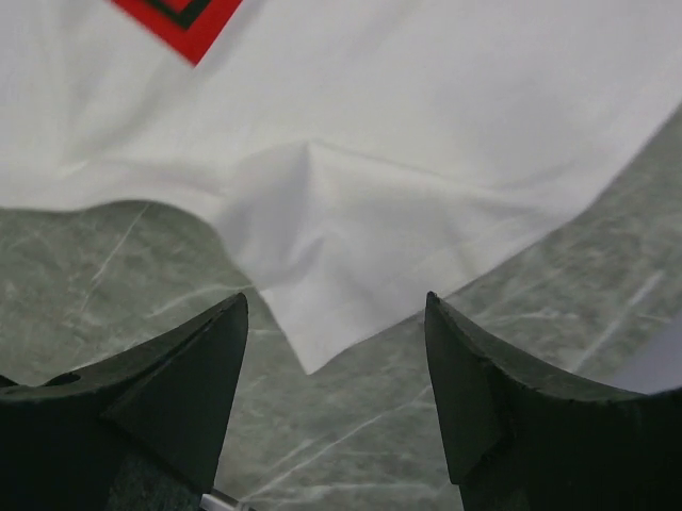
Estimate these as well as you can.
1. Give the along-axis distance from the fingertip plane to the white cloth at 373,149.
I'd say 4 inches.
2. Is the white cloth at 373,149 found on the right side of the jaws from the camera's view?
Yes.
